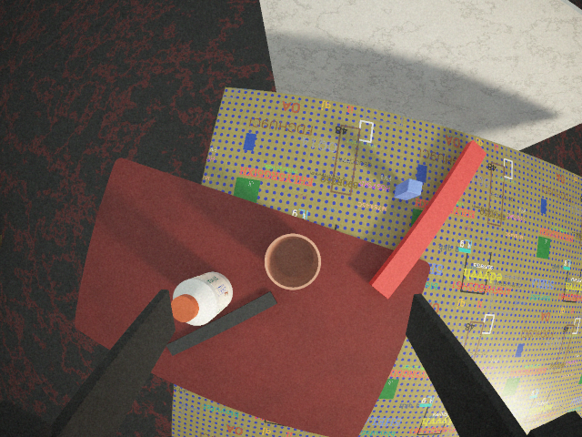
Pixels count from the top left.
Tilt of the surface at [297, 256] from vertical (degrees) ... 90
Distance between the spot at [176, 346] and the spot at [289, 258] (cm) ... 22.6
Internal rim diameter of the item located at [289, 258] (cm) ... 6.0
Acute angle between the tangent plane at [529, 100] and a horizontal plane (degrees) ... 90
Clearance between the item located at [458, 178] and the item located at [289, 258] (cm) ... 8.2
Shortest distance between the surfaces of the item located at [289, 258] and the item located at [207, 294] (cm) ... 6.7
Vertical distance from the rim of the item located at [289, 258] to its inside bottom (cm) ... 7.1
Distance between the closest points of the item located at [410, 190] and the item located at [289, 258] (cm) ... 13.8
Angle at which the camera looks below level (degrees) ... 86
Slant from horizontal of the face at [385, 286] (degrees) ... 0
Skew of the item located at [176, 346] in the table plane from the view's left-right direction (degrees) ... 30
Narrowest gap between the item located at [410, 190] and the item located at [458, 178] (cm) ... 3.0
